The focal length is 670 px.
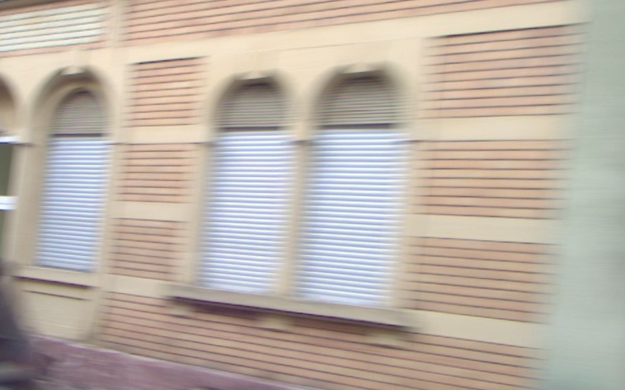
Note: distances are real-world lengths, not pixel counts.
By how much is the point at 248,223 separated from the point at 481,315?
2424 mm

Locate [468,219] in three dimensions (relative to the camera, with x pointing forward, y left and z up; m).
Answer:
(6.07, -1.29, -0.22)

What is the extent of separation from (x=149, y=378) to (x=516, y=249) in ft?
12.2

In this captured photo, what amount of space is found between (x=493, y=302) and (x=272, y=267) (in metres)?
2.11

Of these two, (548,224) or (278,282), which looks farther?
(278,282)

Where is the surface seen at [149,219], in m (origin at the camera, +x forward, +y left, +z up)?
(7.22, 1.77, -0.24)

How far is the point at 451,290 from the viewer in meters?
5.97

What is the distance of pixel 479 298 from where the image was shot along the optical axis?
591cm

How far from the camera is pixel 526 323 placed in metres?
5.75

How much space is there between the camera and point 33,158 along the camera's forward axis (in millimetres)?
8092

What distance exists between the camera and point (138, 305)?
7.07 meters

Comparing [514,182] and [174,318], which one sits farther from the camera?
[174,318]

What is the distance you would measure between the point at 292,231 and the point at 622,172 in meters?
2.70

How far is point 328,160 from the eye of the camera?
6.78m

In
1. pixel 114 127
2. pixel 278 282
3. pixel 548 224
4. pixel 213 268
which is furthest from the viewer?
pixel 114 127

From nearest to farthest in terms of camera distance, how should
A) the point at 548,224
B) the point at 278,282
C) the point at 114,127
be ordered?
the point at 548,224, the point at 278,282, the point at 114,127

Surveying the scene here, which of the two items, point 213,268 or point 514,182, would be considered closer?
point 514,182

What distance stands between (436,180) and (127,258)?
331 cm

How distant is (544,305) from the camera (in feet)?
18.8

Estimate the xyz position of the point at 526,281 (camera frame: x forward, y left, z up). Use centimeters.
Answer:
(581, -170, -70)

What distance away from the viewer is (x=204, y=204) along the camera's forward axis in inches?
278

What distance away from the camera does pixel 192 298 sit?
674cm

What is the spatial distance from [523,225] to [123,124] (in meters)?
4.27
